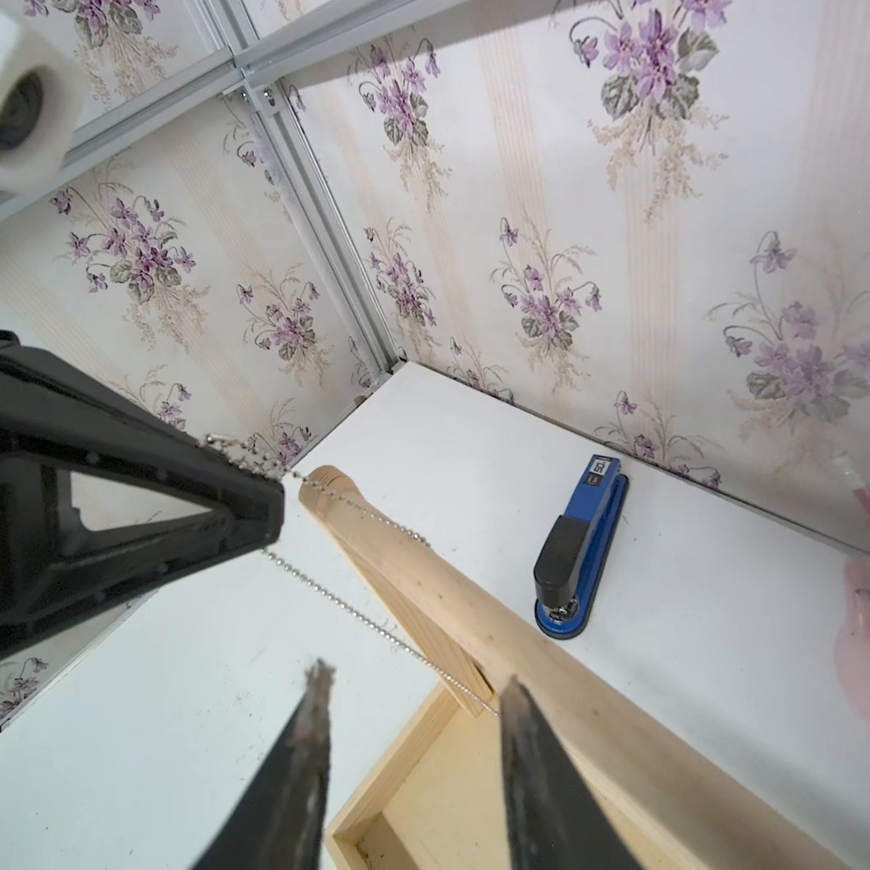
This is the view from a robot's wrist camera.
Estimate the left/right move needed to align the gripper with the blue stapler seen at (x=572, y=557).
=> right by 12.2 centimetres
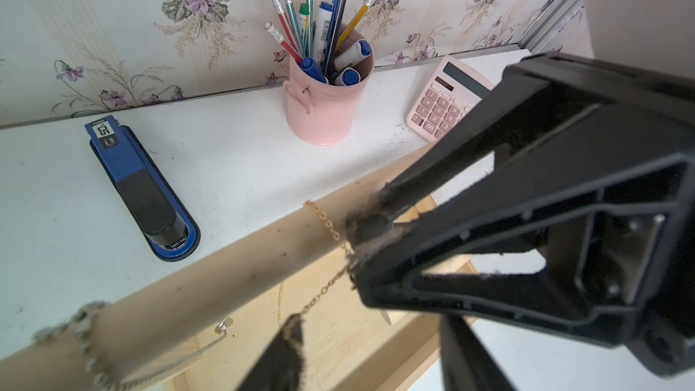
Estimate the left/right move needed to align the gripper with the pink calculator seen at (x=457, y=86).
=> right by 13.5 centimetres
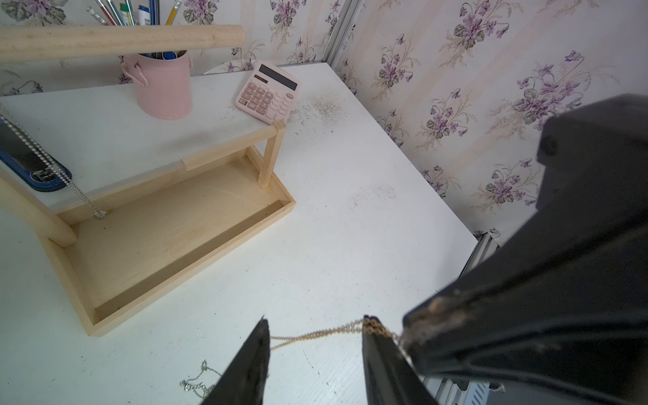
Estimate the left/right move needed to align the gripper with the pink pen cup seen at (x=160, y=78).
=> left by 25.8 centimetres
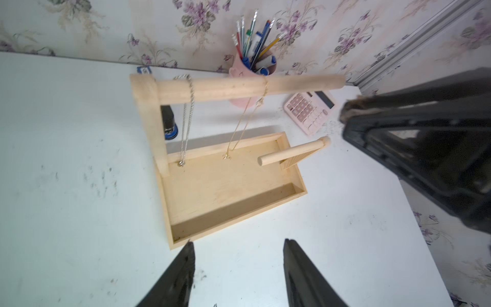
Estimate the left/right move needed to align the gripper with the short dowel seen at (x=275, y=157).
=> right by 5.0 centimetres
